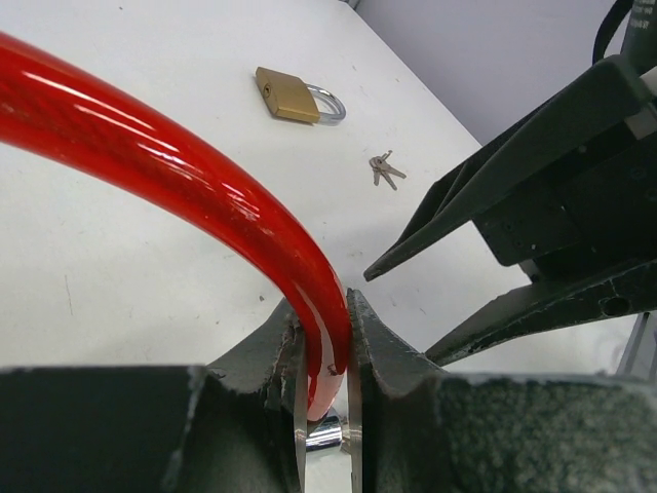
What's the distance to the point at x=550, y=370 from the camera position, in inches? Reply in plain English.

In camera coordinates, the point at x=550, y=370 has a depth of 14.7 in.

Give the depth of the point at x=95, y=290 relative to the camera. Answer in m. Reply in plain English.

The distance from the camera to the point at x=95, y=290 is 0.214 m.

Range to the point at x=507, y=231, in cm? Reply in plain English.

Along the camera's viewing axis, the point at x=507, y=231 is 20.3 cm out.

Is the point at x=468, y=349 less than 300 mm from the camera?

yep

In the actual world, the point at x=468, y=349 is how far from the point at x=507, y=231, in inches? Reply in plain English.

Going straight from the point at x=468, y=349 to the point at x=507, y=231 covers 2.7 in.

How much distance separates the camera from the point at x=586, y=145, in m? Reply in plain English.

In camera coordinates, the point at x=586, y=145 has a depth of 0.161 m.

